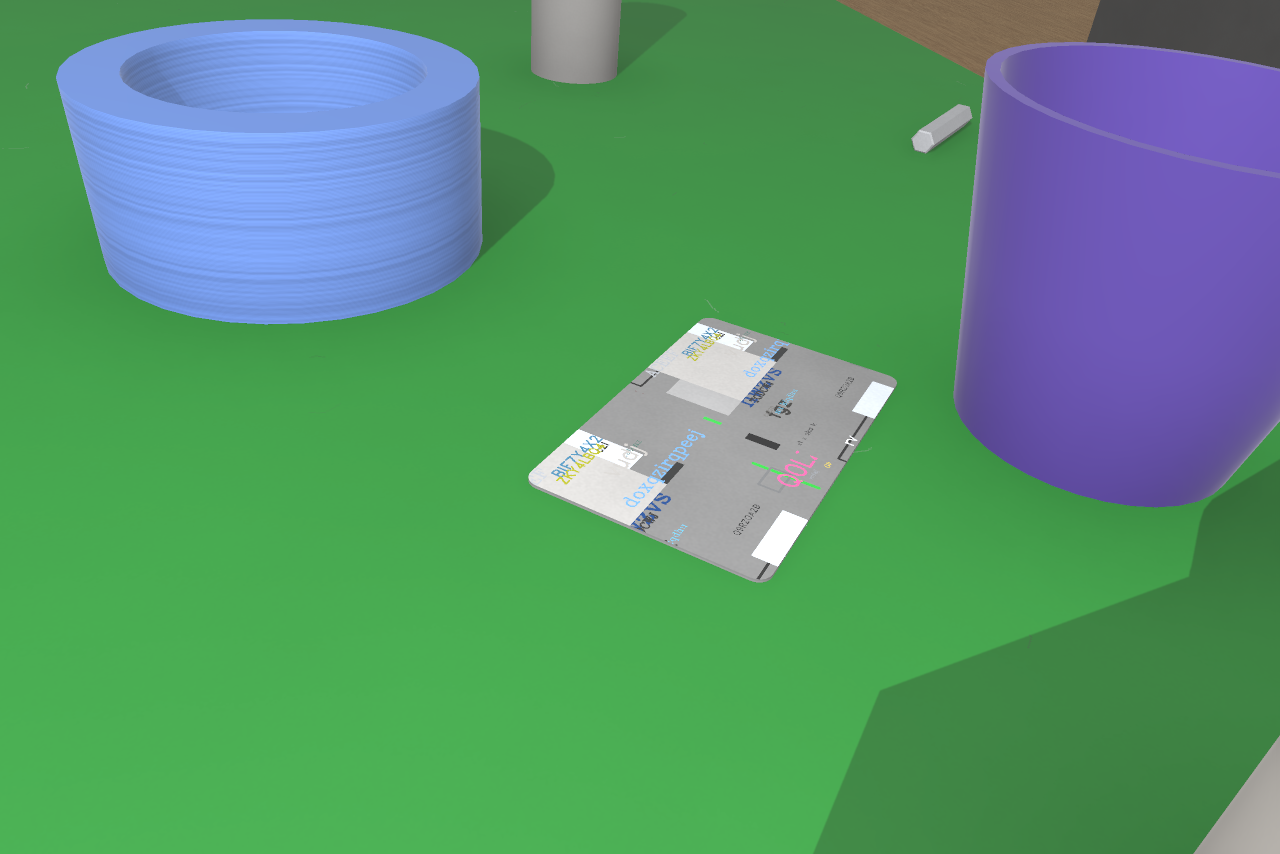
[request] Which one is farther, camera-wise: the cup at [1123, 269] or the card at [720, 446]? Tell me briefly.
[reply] The card.
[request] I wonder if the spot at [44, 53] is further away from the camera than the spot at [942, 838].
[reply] yes
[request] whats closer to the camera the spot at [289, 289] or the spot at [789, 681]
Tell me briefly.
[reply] The spot at [789, 681], I think.
